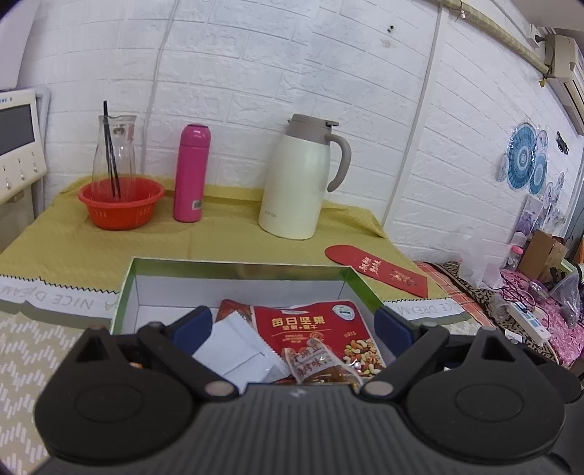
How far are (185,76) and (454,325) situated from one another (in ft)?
2.36

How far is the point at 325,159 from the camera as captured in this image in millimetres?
531

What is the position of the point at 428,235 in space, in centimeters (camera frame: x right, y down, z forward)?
(43.7, -2.6, 86.2)

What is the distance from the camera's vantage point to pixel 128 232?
16.52 inches

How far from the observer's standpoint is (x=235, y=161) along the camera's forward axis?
1.924ft

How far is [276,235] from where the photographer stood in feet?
1.89

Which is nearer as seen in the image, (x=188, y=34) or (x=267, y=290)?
(x=267, y=290)

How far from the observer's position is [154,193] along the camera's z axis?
497mm

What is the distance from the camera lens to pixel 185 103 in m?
0.49

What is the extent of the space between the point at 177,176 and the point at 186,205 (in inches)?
2.45

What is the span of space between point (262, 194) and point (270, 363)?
0.48 m

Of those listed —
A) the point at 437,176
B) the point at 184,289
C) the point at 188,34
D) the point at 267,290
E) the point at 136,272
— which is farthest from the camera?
the point at 437,176

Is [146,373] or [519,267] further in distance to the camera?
[519,267]

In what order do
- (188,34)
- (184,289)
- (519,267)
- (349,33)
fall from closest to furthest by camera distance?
1. (184,289)
2. (188,34)
3. (349,33)
4. (519,267)

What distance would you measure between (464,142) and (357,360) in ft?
2.67

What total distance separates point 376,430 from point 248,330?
7.92 inches

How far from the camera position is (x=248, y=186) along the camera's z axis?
623 millimetres

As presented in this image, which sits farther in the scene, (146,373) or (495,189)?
(495,189)

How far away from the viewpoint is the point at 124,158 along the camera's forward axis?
39.9 cm

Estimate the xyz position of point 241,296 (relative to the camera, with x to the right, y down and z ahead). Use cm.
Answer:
(-7.2, 6.5, 32.1)

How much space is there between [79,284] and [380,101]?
0.73 m

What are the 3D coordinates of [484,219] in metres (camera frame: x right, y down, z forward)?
(0.748, -0.095, 0.927)

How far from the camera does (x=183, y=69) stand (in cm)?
45.3
